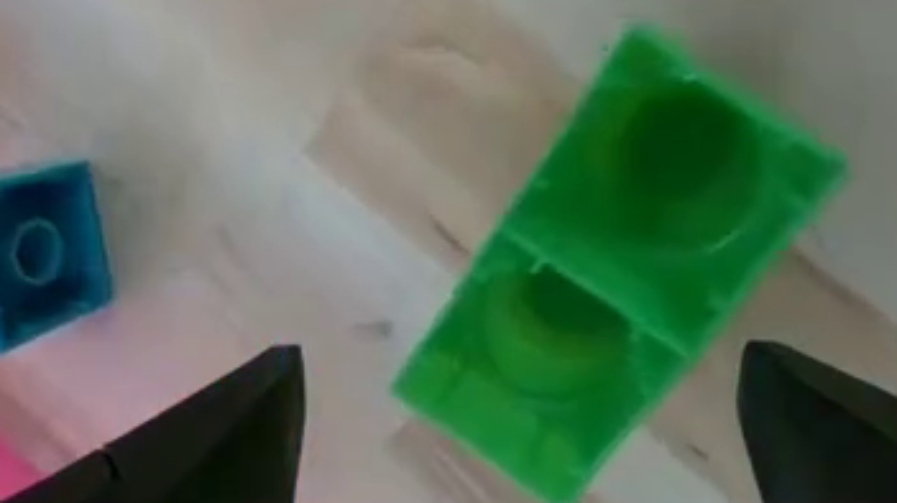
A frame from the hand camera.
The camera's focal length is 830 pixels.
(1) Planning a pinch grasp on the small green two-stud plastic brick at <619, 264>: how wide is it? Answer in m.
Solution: 0.032
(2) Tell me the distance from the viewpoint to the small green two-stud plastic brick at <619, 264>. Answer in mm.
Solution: 110
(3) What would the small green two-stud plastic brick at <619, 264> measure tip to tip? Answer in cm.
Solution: 6.1
